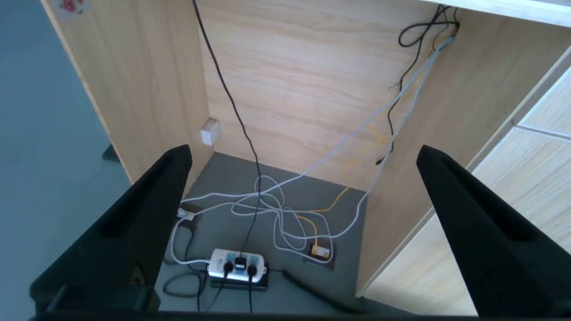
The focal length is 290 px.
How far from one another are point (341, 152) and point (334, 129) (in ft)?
0.40

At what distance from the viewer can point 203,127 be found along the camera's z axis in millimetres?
1154

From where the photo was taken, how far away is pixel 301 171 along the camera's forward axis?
4.311 feet

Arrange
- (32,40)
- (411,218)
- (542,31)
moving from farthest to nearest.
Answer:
(32,40), (411,218), (542,31)

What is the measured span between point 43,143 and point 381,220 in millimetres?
1546

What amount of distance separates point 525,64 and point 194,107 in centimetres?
90.6

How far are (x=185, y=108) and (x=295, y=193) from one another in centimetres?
56.4

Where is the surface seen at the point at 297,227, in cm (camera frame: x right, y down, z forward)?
(4.3, 23.5, 117.2)

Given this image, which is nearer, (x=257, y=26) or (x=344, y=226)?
(x=257, y=26)

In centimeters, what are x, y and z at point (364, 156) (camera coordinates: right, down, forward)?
(30.6, -4.8, 116.3)

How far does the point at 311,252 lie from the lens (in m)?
1.11

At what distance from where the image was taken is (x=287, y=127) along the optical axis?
1141 mm

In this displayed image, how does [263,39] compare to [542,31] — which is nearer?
[542,31]

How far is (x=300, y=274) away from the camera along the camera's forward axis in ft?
3.50

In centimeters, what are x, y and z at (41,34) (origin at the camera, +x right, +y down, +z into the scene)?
(-156.9, -86.5, 186.9)

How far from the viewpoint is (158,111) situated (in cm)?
84.0

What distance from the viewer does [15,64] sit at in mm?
1679

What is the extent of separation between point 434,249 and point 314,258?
0.50 metres

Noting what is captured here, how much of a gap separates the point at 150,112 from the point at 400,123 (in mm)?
788

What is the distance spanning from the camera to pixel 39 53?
1.75m

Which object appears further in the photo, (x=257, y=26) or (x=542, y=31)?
(x=257, y=26)

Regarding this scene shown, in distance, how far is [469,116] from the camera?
0.56 metres

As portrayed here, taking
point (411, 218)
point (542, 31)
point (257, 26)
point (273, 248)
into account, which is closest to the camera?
point (542, 31)
